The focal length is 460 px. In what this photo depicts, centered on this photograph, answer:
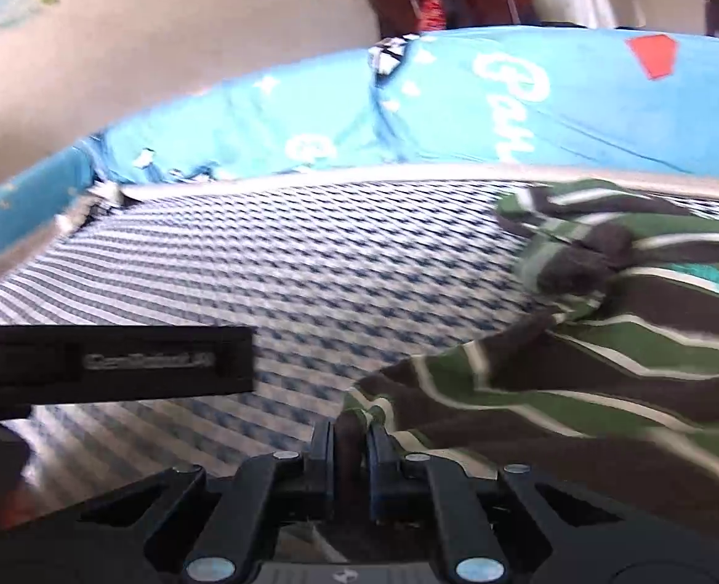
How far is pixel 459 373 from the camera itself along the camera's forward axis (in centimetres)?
23.1

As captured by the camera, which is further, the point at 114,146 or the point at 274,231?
the point at 114,146

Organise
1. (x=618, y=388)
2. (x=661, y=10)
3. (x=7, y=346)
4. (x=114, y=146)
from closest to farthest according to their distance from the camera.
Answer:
1. (x=7, y=346)
2. (x=618, y=388)
3. (x=114, y=146)
4. (x=661, y=10)

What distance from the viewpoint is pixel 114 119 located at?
1276 millimetres

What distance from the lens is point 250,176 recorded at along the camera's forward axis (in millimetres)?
700

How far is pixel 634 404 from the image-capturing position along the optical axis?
0.638ft

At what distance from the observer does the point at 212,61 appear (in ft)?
4.758

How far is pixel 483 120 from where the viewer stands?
0.503m

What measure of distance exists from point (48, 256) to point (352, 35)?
5.341 ft

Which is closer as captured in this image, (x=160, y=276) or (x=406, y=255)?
(x=406, y=255)

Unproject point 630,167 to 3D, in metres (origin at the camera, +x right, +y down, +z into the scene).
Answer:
(0.299, -0.142, 0.431)

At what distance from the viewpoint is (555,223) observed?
0.321 meters

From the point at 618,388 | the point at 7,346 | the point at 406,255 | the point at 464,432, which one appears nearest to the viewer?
the point at 7,346

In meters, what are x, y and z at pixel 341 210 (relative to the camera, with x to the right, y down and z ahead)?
(-0.020, -0.092, 0.512)

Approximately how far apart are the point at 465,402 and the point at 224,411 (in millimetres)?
160

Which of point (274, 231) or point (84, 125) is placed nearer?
point (274, 231)

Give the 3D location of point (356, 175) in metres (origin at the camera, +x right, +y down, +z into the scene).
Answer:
(-0.004, -0.153, 0.587)

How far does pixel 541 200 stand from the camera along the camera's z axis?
337 mm

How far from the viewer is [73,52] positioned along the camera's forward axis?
111.9cm

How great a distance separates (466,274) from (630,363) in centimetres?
15.8

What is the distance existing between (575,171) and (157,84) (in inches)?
55.20

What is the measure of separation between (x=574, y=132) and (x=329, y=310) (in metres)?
0.342

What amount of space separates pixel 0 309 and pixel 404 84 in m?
0.685
